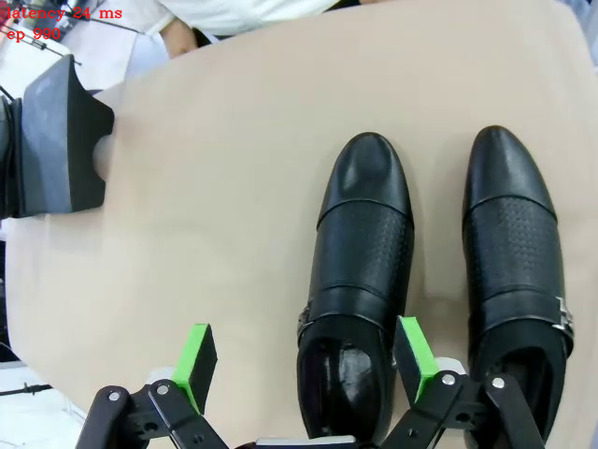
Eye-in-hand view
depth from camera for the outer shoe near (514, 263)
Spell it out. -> Nineteen centimetres.
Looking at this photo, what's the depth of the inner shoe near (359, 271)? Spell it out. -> Twenty-three centimetres.
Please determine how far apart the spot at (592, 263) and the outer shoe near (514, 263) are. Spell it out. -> Twelve centimetres.
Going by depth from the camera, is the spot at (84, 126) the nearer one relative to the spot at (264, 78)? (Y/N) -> N.
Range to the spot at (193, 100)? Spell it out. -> Forty-one centimetres.
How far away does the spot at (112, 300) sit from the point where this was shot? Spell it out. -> Forty-five centimetres.
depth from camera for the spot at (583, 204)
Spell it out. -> Twenty-two centimetres.
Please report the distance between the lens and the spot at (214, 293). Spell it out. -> Thirty-seven centimetres.
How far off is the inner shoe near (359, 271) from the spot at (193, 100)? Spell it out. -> Thirty-two centimetres.
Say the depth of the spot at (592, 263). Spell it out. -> Twenty-two centimetres.
